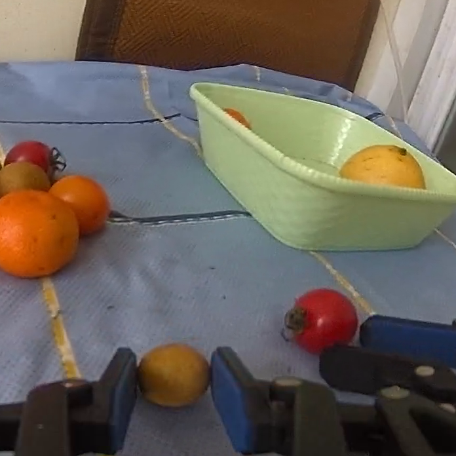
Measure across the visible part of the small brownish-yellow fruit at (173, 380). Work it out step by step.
Real size ≈ 2.1 cm
Endpoints: (173, 344), (173, 407)
Size in pixels = 407 - 344 = 63 px
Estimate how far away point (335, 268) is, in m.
0.269
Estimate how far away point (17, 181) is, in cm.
22.7
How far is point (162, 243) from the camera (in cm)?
24.7
